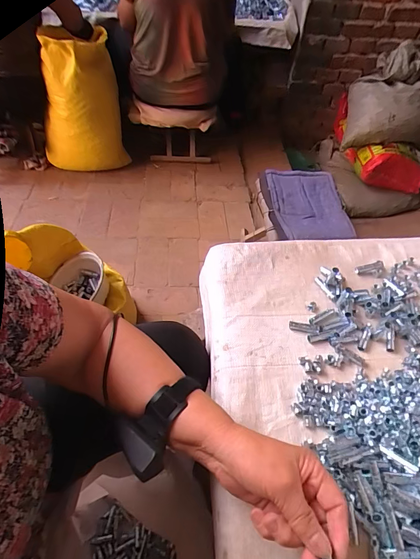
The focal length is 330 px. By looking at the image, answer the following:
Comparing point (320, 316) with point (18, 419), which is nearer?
point (18, 419)

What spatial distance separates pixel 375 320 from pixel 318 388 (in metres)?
0.164

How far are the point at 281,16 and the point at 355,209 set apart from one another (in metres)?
1.031

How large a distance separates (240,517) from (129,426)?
15.6 centimetres

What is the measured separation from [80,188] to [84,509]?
118.6cm

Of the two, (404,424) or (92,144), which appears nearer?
(404,424)

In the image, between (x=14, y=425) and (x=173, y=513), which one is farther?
(x=173, y=513)

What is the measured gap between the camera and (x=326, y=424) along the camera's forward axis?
420 millimetres

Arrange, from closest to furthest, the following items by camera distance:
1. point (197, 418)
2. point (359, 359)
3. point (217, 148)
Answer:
point (197, 418) < point (359, 359) < point (217, 148)

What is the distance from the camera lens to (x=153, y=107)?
4.336 feet

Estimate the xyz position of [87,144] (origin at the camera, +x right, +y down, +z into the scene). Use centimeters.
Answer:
(-48.6, -53.9, 132.9)

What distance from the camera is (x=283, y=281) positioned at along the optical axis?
0.555 metres

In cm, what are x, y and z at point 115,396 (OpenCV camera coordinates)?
(-10.8, 13.4, 38.2)

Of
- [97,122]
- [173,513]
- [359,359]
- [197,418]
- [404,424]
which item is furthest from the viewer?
[97,122]

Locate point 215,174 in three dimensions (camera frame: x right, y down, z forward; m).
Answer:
(0.024, -0.492, 1.568)

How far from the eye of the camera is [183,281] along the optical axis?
117.5cm

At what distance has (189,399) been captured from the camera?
14.27 inches

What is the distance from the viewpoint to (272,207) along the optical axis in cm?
103.1

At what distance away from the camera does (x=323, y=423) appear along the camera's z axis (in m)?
0.421

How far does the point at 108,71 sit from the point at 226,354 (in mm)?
1225

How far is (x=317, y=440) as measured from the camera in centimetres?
41.4

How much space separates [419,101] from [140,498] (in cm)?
212.9

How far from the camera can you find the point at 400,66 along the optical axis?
5.925 ft
